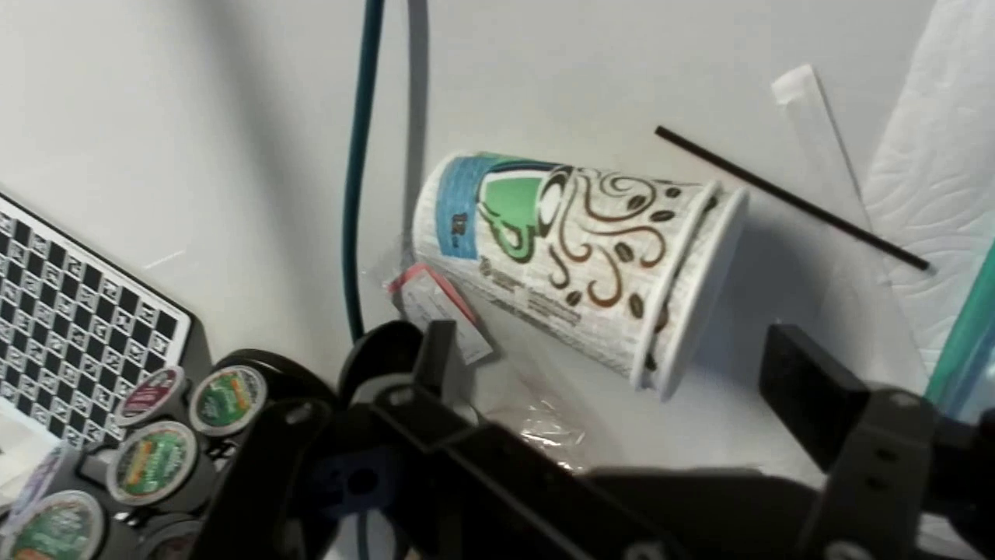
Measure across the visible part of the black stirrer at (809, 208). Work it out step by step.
Actual span ≈ 12.1 cm
Endpoints: (654, 129), (929, 269)
Apparent span = √((929 − 654)² + (269 − 129)²) = 309 px
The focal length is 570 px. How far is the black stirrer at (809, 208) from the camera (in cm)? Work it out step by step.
Depth = focal length × actual span ÷ apparent span = 570 × 12.1 ÷ 309 = 22.3 cm
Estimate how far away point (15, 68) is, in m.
0.414
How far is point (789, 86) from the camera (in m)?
0.217
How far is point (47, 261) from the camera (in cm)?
48.9
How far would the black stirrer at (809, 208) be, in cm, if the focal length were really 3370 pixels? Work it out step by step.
Depth = focal length × actual span ÷ apparent span = 3370 × 12.1 ÷ 309 = 132.0 cm
